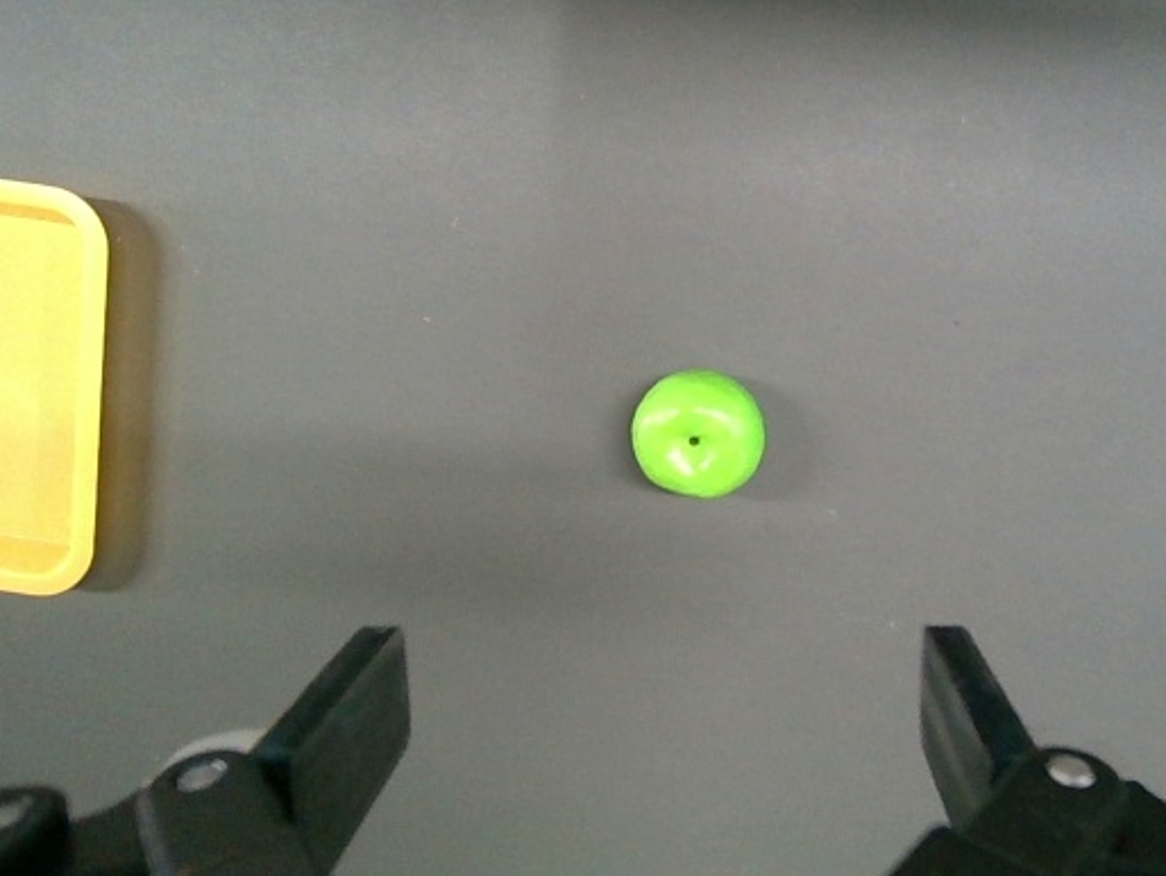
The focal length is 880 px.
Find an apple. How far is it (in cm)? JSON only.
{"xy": [695, 423], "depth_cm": 51.4}
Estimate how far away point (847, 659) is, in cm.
59.5
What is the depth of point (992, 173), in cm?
55.0
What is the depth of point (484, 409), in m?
0.579
